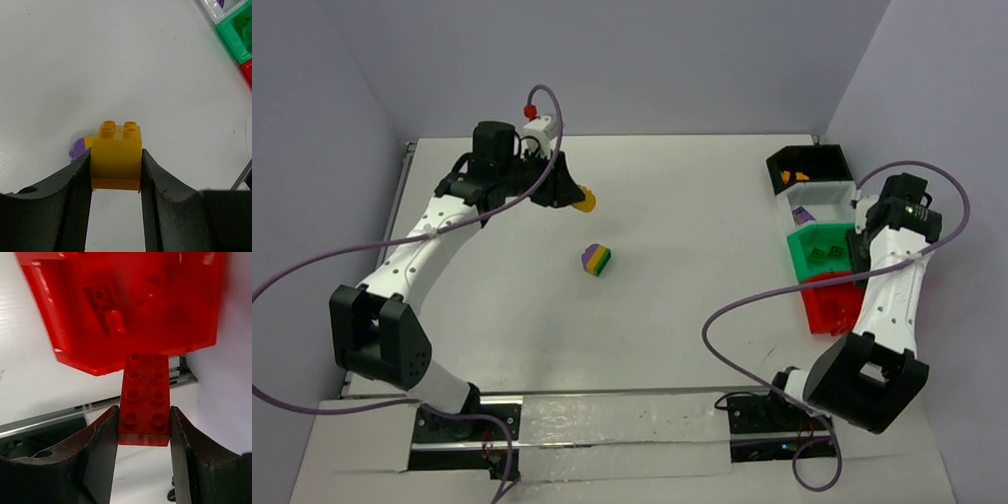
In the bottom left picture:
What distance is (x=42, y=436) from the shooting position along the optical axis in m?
0.367

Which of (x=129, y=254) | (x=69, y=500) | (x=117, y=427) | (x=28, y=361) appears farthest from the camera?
(x=28, y=361)

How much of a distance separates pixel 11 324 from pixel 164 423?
0.738ft

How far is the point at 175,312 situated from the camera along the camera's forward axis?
27.9 cm

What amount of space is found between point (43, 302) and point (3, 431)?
213 millimetres

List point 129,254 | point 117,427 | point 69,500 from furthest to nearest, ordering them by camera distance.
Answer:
point 129,254
point 117,427
point 69,500

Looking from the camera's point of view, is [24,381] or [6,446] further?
[6,446]

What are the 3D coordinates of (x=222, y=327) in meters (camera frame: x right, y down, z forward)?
(0.111, -0.058, 0.253)

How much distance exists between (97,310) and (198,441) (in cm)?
20.4

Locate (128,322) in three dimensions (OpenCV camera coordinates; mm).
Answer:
(3, -66, 279)

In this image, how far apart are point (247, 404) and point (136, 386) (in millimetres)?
163

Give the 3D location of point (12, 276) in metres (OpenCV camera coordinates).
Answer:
(-0.114, -0.103, 0.247)

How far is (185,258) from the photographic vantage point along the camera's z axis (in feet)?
0.808

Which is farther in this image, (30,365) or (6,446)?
(6,446)

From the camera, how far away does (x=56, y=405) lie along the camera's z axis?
351mm

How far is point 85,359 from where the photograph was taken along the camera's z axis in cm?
25.5

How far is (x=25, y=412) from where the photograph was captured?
0.345 metres

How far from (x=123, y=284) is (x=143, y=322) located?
0.159 feet

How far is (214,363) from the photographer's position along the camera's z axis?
29.4 centimetres

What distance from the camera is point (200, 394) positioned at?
36.6 centimetres

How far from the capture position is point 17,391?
1.062 ft

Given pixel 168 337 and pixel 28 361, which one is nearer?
pixel 168 337

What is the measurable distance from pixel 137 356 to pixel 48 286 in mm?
117
